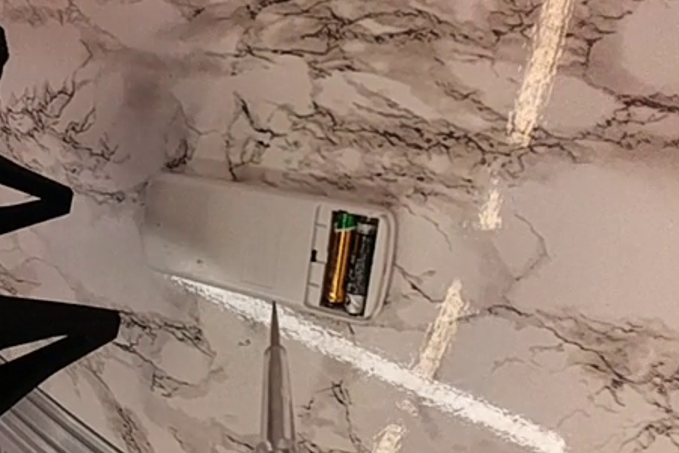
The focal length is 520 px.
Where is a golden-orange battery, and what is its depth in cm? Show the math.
Pixel: (342, 223)
Edges: (332, 306), (345, 212)
Size in the image = √((345 − 332)² + (306 − 212)²) = 95 px
Real size ≈ 4.4 cm
Distance = focal length × real size / size in the image = 520 × 4.4 / 95 = 24.1 cm
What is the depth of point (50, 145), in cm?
32.9
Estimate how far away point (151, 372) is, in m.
0.317
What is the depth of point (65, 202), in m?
0.260
